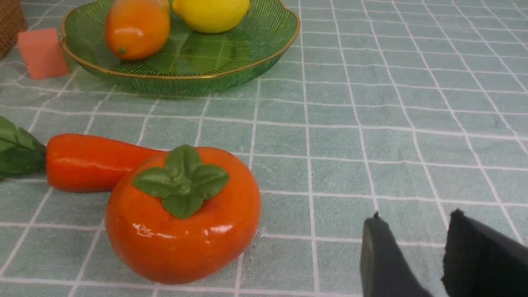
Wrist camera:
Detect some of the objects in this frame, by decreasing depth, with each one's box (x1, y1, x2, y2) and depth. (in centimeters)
1. green glass plate: [61, 0, 300, 96], 41.8 cm
2. orange persimmon: [104, 0, 171, 60], 37.6 cm
3. pink block: [18, 28, 69, 80], 36.7 cm
4. orange carrot: [0, 117, 163, 192], 25.6 cm
5. orange persimmon: [106, 145, 261, 284], 19.5 cm

